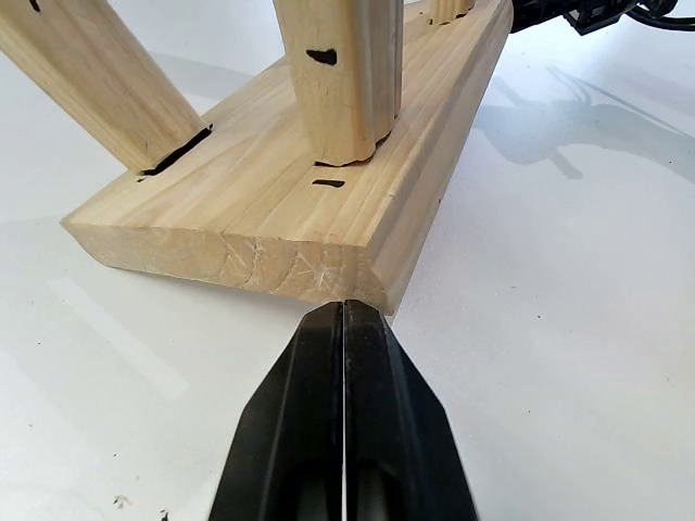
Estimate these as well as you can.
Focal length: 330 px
distance from camera to the spot at pixel (72, 264):
15.4 cm
the spot at pixel (204, 454) to the spot at pixel (33, 367) straight line:
7.8 cm
depth reading for the spot at pixel (302, 218):
9.1 cm
the spot at pixel (316, 138) depth value:
10.1 cm
camera-to-spot at pixel (33, 367) distance:
12.7 cm
nearer the camera, the spot at pixel (333, 231) or the spot at pixel (204, 454):
the spot at pixel (333, 231)
the spot at pixel (133, 213) range from camera:
12.1 cm
